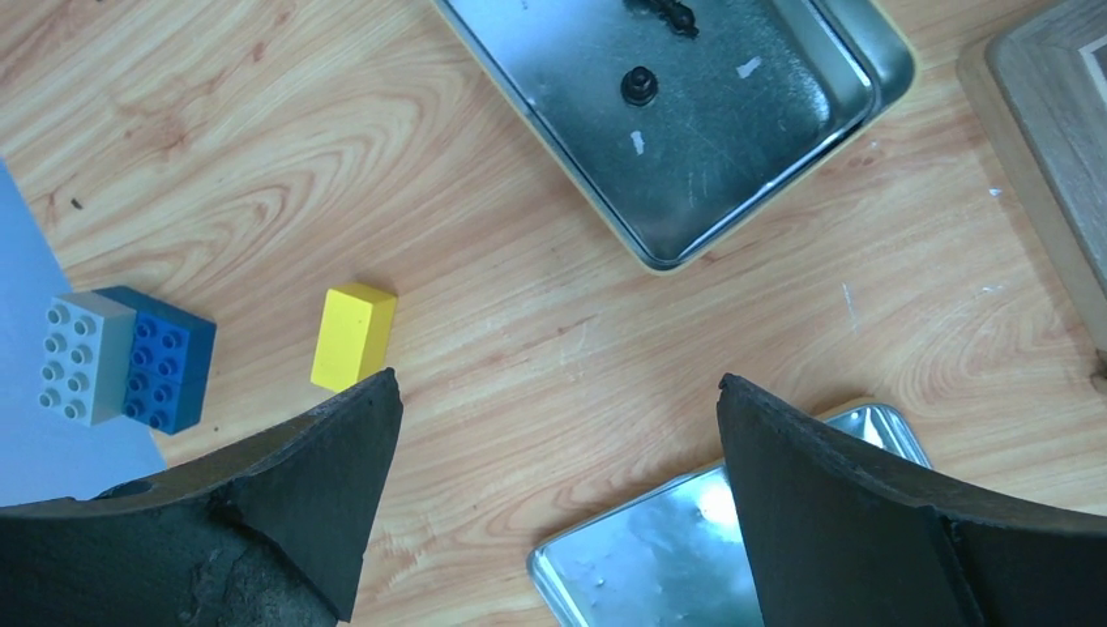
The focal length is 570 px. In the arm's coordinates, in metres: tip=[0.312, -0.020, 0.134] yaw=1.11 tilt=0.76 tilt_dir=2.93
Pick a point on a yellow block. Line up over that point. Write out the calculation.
Yellow block: pixel (359, 307)
Going straight down, the gripper lands at: (617, 316)
Offset right in the image ≈ -0.119 m
Offset up in the image ≈ 0.003 m
Image right, in the arm's axes = (cos(yaw), sin(yaw)) = (cos(1.11), sin(1.11)) = (0.445, 0.896)
Image up, in the arm's axes = (-sin(yaw), cos(yaw)) = (-0.896, 0.445)
Move = offset right × image right + offset up × image up = -0.119 × (0.445, 0.896) + 0.003 × (-0.896, 0.445) = (-0.056, -0.105) m
New position = tip + move = (0.312, -0.020) + (-0.056, -0.105) = (0.256, -0.125) m
Distance to move = √((-0.056)² + (-0.105)²) = 0.119 m
Already lined up (within 0.02 m)? 0.119 ≥ 0.02, so no
